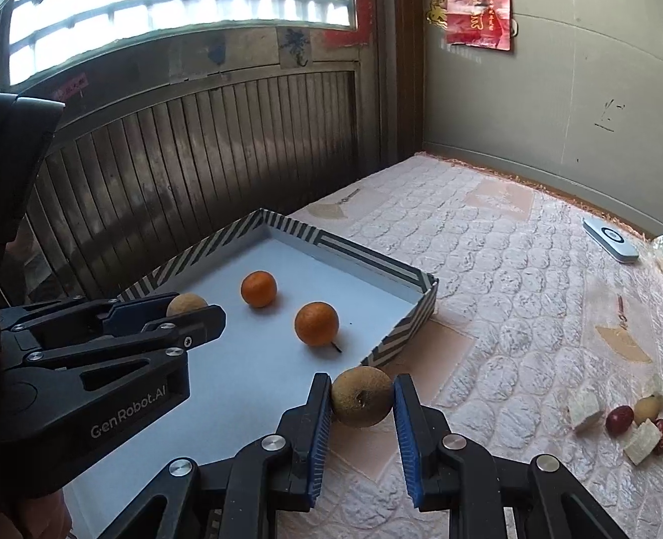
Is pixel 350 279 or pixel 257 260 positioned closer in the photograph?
pixel 350 279

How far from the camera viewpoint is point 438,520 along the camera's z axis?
0.385 feet

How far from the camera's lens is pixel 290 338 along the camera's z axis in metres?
0.235

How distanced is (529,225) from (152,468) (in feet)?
1.578

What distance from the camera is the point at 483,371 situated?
194 millimetres

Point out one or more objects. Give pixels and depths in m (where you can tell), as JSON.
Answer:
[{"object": "dimple", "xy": [362, 397], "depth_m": 0.100}, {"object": "quilted pink mattress", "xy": [504, 301], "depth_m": 0.247}, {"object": "window", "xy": [179, 15]}]

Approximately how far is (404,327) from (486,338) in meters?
0.077

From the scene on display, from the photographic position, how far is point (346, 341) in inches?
8.94

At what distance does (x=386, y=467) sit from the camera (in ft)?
0.488

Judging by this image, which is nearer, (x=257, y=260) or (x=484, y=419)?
(x=484, y=419)

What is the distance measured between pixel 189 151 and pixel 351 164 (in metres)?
0.382

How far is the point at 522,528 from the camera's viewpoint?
43 millimetres

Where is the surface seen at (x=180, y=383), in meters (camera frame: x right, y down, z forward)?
(-0.053, 0.037, 0.091)

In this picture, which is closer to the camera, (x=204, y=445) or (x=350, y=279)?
(x=204, y=445)

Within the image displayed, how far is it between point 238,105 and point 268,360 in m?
0.385

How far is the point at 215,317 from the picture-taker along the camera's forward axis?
157mm

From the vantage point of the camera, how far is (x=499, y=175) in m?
0.511

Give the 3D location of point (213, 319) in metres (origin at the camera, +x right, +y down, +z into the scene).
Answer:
(-0.063, 0.025, 0.155)
